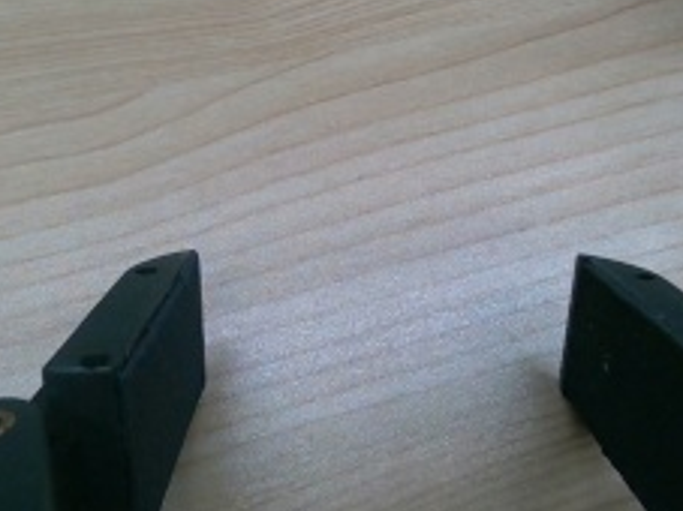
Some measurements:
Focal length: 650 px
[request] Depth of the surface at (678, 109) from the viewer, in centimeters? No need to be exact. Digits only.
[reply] 14
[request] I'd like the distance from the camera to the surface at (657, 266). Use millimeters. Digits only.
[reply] 121
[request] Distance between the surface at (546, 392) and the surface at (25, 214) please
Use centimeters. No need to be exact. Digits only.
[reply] 10
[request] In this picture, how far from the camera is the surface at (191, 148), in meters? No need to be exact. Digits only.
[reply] 0.13
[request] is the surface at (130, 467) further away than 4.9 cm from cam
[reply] yes
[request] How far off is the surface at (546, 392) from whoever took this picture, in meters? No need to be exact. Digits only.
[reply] 0.11
